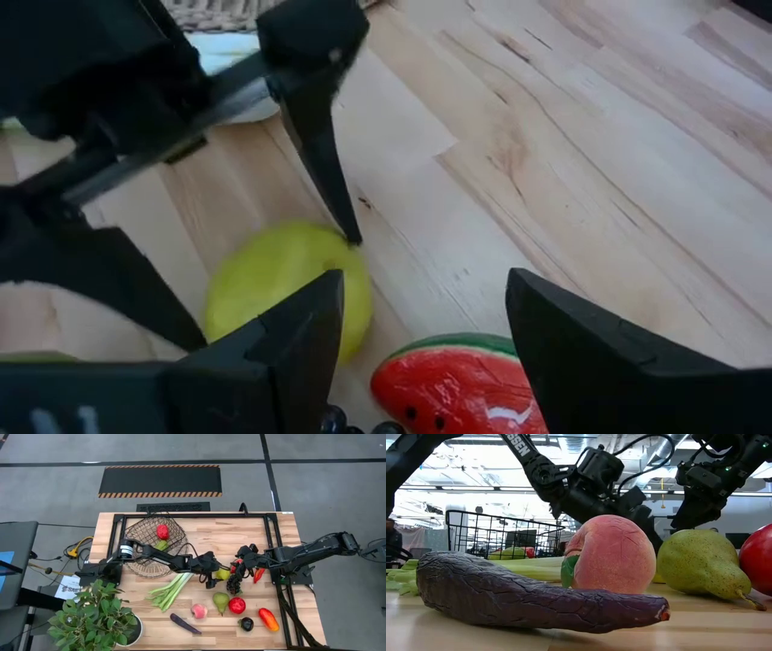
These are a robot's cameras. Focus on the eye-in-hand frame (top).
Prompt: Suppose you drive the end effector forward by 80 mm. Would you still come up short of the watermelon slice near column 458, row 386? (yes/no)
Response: no

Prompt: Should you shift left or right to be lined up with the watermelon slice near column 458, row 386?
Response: right

